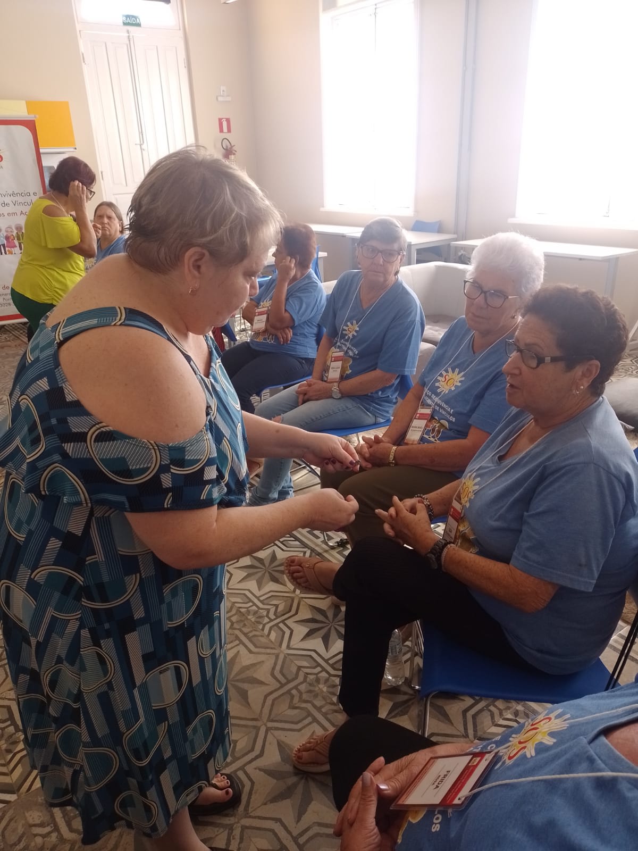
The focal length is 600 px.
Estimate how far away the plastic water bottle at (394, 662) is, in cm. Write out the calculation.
Edge pixels: (399, 630), (390, 687)
Real span ~ 18.8 cm
Span in pixels = sqrt((399 - 390)**2 + (687 - 630)**2) = 58 px
Depth = focal length * real span / span in pixels = 600 * 18.8 / 58 = 194.5 cm
